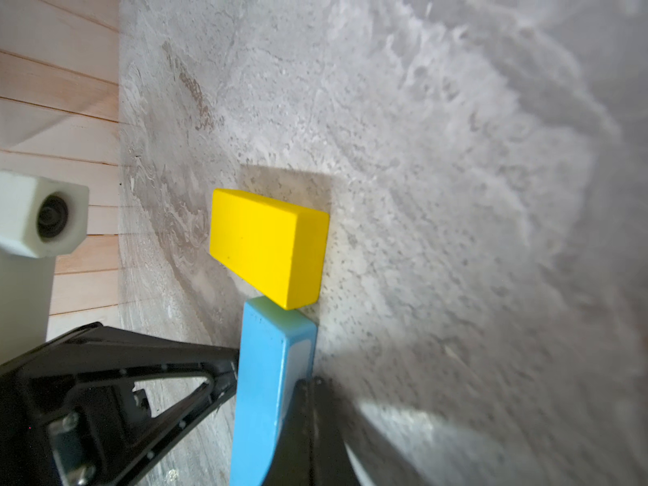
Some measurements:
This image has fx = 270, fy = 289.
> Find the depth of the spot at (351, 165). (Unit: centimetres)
8.3 cm
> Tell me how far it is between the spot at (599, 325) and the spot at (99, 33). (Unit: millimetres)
564 mm
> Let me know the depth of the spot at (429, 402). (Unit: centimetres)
7.0 cm
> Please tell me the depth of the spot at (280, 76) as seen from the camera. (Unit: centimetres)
10.5 cm
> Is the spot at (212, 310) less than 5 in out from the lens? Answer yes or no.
no
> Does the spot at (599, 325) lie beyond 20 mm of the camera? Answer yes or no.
yes
